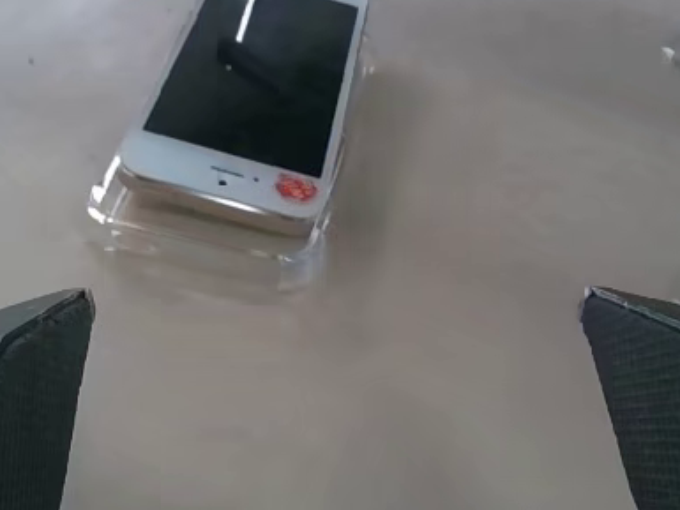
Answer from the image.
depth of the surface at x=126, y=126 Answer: 18 cm
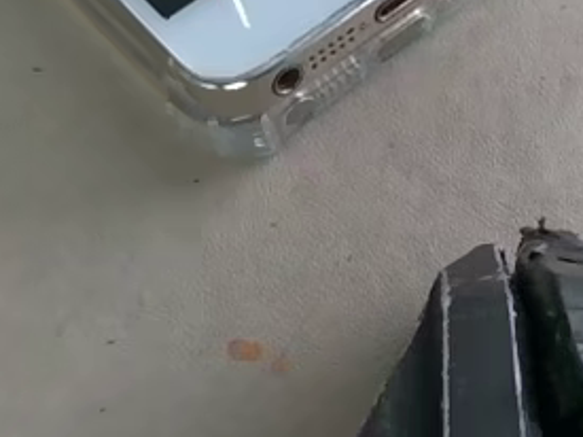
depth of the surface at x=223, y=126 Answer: 11 cm
